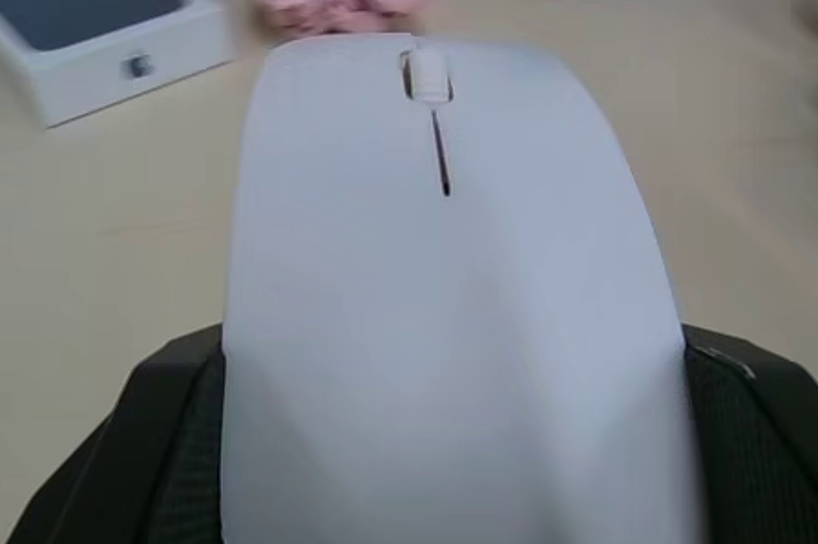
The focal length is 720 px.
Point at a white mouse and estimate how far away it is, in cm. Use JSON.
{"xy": [464, 497], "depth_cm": 7.0}
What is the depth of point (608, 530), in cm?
7.0
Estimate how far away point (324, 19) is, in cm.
32.6
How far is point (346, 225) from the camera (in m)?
0.085
